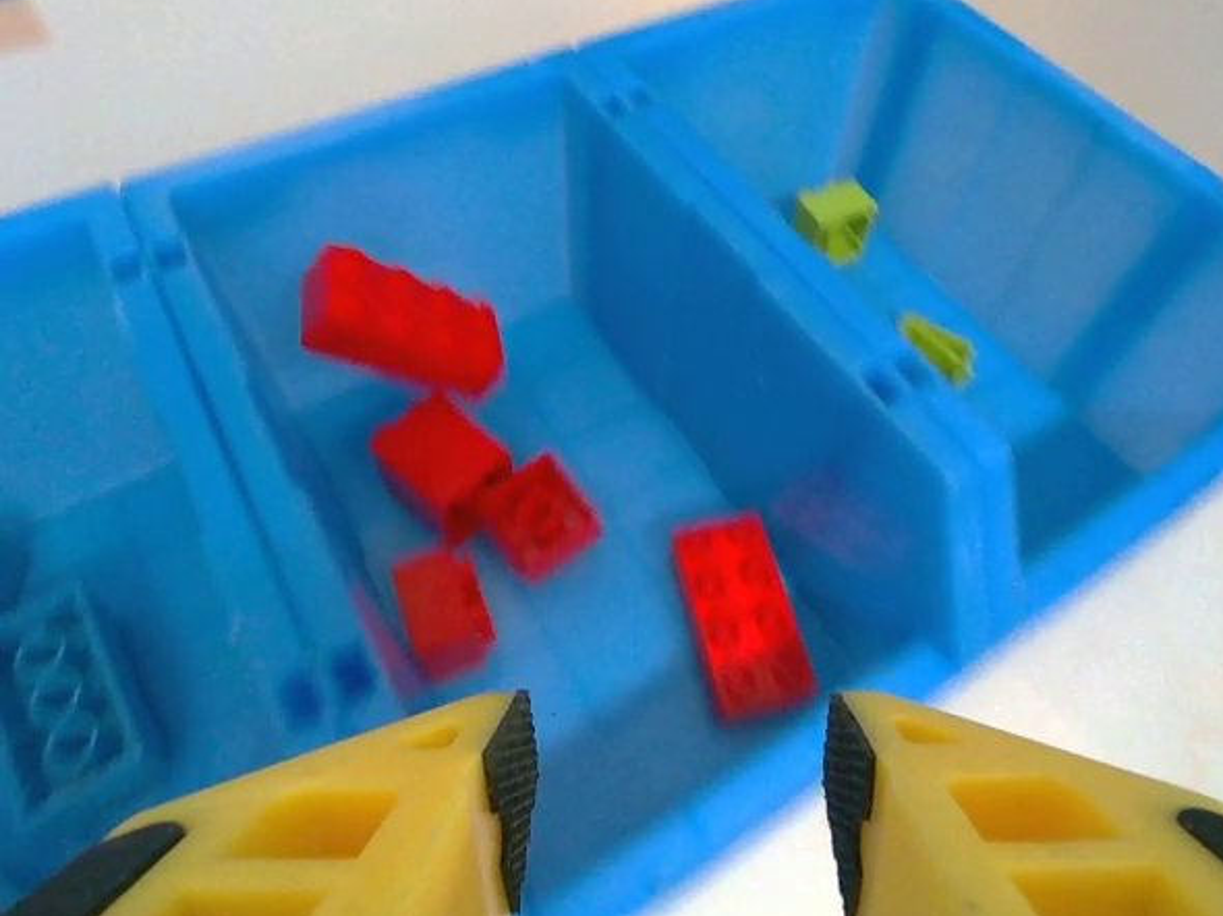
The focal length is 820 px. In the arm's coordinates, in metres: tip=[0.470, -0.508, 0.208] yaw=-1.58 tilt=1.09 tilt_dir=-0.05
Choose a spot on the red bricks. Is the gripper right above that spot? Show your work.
Red bricks: at (438, 452)
Going straight down, the gripper lands at: (638, 887)
Error right in the image ≈ -0.072 m
Error up in the image ≈ 0.135 m
Image right, in the arm's axes = (cos(yaw), sin(yaw)) = (cos(-1.58), sin(-1.58)) = (-0.009, -1.000)
Image up, in the arm's axes = (-sin(yaw), cos(yaw)) = (1.000, -0.009)
Move = error right × image right + error up × image up = -0.072 × (-0.009, -1.000) + 0.135 × (1.000, -0.009) = (0.136, 0.071) m
Goal = tip + move = (0.470, -0.508) + (0.136, 0.071) = (0.606, -0.437) m
Length of the move = √(0.136² + 0.071²) = 0.153 m
Lined up (within 0.02 m)? 0.153 ≥ 0.02, so no
